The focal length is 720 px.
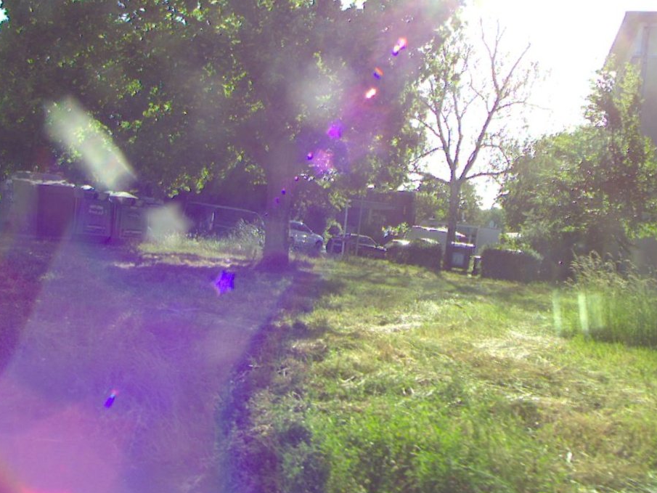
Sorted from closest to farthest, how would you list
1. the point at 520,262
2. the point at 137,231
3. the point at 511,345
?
the point at 511,345, the point at 137,231, the point at 520,262

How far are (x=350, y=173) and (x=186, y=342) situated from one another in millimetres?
13861

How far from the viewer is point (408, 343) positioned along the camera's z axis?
761 cm

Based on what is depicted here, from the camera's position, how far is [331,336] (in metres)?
7.71

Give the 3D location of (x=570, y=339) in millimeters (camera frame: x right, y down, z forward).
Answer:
(3469, 1287, 10872)

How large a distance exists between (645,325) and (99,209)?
14.3 meters

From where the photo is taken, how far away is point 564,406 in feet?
19.3

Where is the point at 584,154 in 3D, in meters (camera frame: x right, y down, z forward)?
(7.72, -2.71, 22.78)

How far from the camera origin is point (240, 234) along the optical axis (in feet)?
83.1

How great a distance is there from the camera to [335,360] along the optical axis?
20.6 ft

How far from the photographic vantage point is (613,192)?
2210cm

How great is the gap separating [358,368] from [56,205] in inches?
568

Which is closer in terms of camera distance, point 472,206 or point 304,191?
point 472,206

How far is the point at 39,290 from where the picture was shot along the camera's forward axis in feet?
28.6

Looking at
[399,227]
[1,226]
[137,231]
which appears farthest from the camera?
[399,227]

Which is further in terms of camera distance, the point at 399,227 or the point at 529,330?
the point at 399,227

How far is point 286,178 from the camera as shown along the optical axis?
1567cm

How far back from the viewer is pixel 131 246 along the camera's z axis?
19.1 m

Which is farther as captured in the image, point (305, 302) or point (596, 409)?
point (305, 302)

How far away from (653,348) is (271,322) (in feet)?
18.1

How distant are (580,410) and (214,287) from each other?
6.82 metres

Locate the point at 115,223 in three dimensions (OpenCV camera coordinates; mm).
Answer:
(-6230, -633, 20388)

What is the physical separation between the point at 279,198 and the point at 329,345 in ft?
29.5
